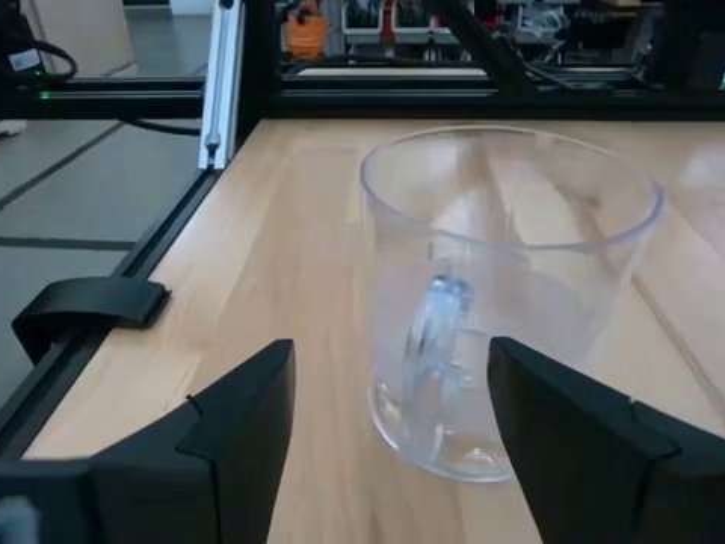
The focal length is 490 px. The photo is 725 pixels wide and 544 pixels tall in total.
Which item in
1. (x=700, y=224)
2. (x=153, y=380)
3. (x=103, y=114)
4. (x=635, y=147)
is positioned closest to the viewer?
(x=153, y=380)

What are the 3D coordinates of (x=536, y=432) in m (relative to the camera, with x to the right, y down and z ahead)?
(0.030, 0.027, 0.084)

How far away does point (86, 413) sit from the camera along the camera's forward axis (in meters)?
0.164

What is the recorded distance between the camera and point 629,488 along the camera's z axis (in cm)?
6.2

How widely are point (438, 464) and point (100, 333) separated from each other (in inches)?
5.72

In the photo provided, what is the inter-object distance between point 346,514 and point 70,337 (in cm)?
13.7

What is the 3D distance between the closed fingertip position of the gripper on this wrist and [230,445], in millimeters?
52

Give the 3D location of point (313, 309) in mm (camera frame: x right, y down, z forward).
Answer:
(-21, 16, 210)

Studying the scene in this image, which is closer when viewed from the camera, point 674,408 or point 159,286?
point 674,408

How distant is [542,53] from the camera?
180.4cm

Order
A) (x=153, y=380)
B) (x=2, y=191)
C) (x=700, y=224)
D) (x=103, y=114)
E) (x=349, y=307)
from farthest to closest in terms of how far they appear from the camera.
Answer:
(x=2, y=191), (x=103, y=114), (x=700, y=224), (x=349, y=307), (x=153, y=380)

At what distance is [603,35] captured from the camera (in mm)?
2038

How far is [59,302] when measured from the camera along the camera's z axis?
20.1 centimetres

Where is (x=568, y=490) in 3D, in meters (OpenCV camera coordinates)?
(0.031, 0.033, 0.075)

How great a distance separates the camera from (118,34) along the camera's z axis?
346.3 centimetres

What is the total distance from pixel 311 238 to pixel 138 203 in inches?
82.97

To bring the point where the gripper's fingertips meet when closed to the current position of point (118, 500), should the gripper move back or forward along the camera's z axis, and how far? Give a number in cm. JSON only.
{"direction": "back", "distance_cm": 7.1}

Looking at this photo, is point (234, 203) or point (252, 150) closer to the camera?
point (234, 203)

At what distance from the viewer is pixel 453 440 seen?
14.7 cm

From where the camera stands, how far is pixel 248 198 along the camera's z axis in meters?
0.297

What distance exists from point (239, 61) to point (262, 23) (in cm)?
4.2

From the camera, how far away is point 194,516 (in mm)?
53

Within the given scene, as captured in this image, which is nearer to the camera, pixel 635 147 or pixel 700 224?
pixel 700 224

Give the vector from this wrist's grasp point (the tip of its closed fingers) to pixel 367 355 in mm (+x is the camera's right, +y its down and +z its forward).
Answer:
(-5, 13, 77)

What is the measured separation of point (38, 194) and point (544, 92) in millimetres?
2452

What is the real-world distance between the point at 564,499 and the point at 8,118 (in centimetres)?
53.3

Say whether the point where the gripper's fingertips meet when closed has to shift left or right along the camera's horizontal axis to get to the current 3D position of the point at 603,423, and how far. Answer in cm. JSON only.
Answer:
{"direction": "right", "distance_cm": 2.6}
